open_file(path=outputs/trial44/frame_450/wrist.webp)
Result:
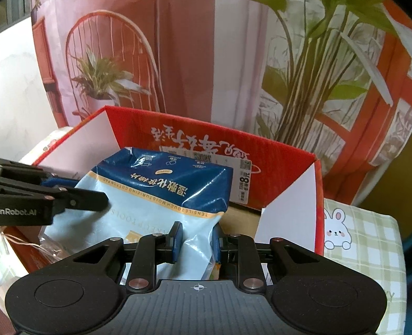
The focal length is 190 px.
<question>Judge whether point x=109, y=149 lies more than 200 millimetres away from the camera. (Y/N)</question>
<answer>Y</answer>
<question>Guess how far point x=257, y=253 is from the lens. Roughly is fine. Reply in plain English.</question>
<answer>Point x=257, y=253 has a depth from the camera of 75 millimetres.</answer>
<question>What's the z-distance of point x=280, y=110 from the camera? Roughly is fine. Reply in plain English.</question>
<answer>Point x=280, y=110 is at a depth of 348 millimetres.</answer>
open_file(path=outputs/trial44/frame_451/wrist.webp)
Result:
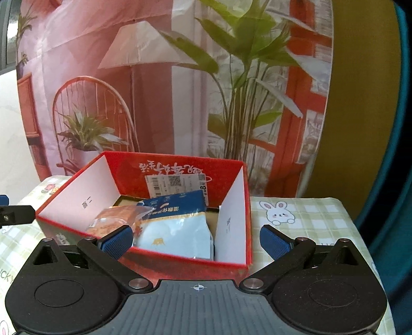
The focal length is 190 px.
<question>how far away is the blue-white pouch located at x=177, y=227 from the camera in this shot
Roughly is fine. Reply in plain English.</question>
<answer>The blue-white pouch located at x=177, y=227 has a depth from the camera of 294 millimetres.</answer>
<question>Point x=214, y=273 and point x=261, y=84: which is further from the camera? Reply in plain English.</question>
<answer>Of point x=214, y=273 and point x=261, y=84, the more remote from the camera is point x=261, y=84.</answer>
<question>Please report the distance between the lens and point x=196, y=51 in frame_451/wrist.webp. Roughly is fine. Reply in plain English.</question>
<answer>The distance from the camera to point x=196, y=51 in frame_451/wrist.webp is 418 millimetres.</answer>
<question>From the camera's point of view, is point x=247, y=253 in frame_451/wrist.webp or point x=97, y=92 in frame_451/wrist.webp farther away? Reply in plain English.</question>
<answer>Checking point x=97, y=92 in frame_451/wrist.webp against point x=247, y=253 in frame_451/wrist.webp, the farther from the camera turns out to be point x=97, y=92 in frame_451/wrist.webp.</answer>
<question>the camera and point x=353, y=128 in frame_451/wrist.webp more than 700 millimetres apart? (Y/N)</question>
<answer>N</answer>
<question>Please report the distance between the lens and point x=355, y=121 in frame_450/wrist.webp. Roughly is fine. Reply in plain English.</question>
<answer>Point x=355, y=121 in frame_450/wrist.webp is at a depth of 274 millimetres.</answer>
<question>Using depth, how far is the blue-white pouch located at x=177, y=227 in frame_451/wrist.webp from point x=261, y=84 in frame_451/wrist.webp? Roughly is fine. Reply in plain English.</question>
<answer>Going straight from the blue-white pouch located at x=177, y=227 in frame_451/wrist.webp to point x=261, y=84 in frame_451/wrist.webp covers 379 millimetres.</answer>
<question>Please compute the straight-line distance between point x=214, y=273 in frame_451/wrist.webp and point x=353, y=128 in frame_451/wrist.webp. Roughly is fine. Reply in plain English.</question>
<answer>The estimated distance from point x=353, y=128 in frame_451/wrist.webp to point x=214, y=273 in frame_451/wrist.webp is 514 millimetres.</answer>
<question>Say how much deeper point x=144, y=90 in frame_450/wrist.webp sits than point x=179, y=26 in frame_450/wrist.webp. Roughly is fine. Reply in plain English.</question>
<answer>The difference in camera distance, point x=144, y=90 in frame_450/wrist.webp minus point x=179, y=26 in frame_450/wrist.webp, is 122 millimetres.</answer>
